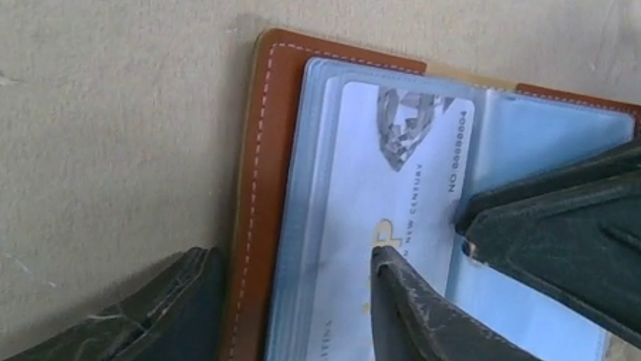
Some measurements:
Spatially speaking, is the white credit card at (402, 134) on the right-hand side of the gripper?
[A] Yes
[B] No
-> [A] Yes
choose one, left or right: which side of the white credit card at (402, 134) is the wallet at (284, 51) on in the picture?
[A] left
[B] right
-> [A] left
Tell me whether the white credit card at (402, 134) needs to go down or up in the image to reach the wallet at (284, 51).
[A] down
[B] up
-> [B] up
